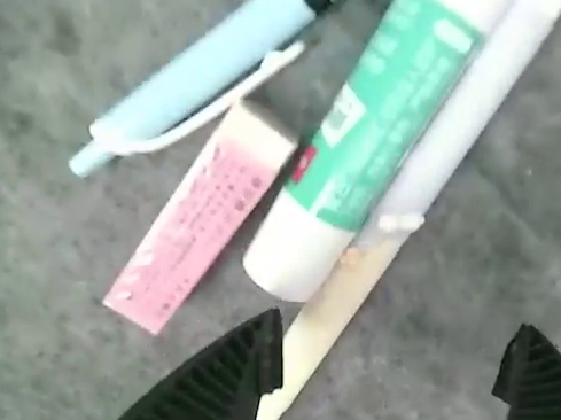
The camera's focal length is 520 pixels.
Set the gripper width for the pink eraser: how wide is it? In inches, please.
Approximately 0.6 inches.

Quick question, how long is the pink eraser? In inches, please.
Approximately 2.3 inches.

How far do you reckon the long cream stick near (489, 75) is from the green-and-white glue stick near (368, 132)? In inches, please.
Approximately 1.1 inches.

